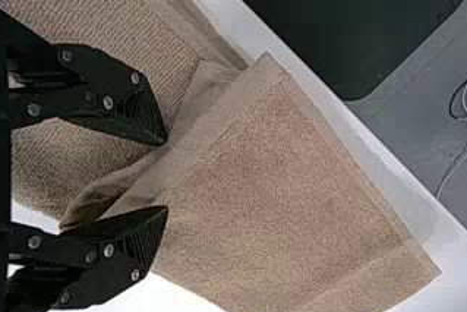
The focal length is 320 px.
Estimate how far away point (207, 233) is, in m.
0.24
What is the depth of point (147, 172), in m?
0.20
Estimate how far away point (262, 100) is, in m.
0.20
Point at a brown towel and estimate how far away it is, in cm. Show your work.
Location: (290, 245)
Edge pixels: (200, 295), (353, 162)
Size in the image = sqrt((353 - 200)^2 + (295 - 162)^2) = 203 px
Physical size ≈ 16.9 cm
Distance from the camera = focal length * physical size / size in the image = 320 * 16.9 / 203 = 26.6 cm
